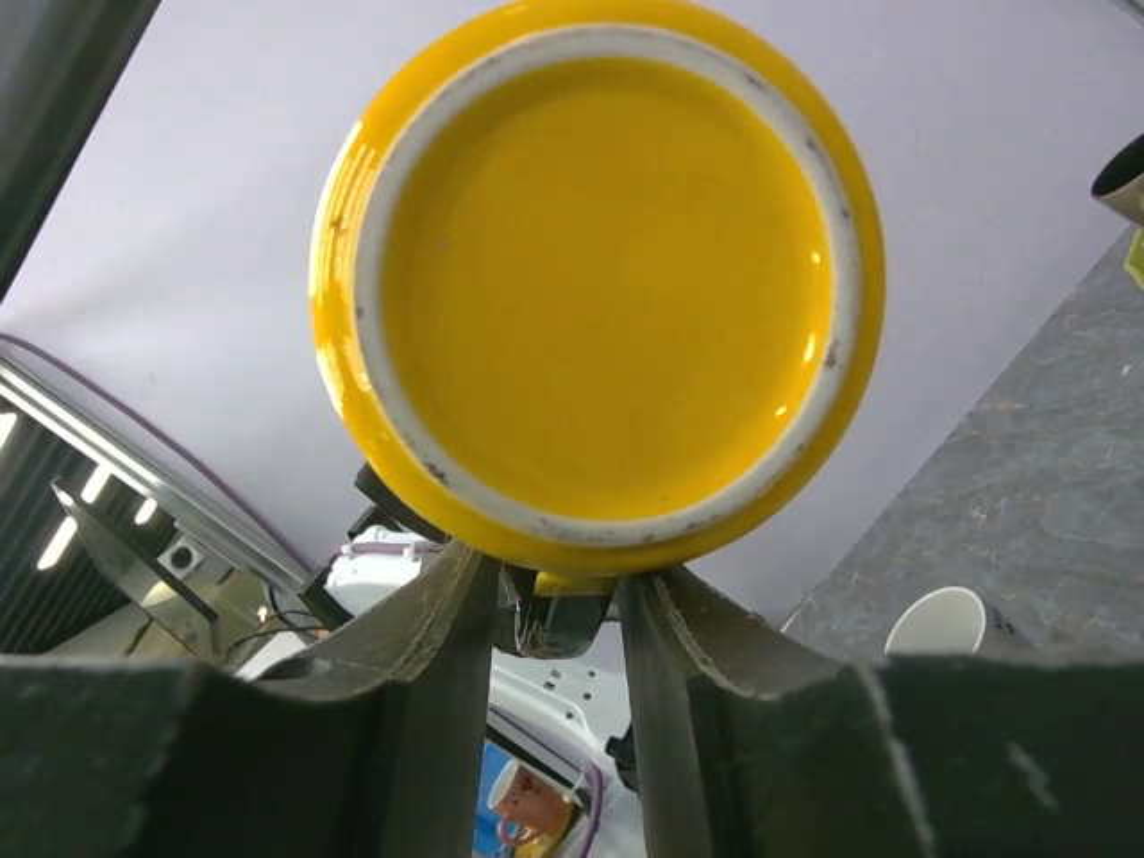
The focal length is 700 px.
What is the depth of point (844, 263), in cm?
10.0
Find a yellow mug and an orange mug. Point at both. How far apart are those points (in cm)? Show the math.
Yellow mug: at (597, 276), depth ≈ 10.1 cm
Orange mug: at (522, 796), depth ≈ 86.9 cm
Difference across the image ≈ 48.5 cm
Depth difference = 86.9 − 10.1 = 76.8 cm
Straight-line distance = √(difference across the image² + depth difference²) = √(48.5² + 76.8²) = 90.8 cm
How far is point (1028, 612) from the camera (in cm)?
45.4
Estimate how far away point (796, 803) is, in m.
0.04
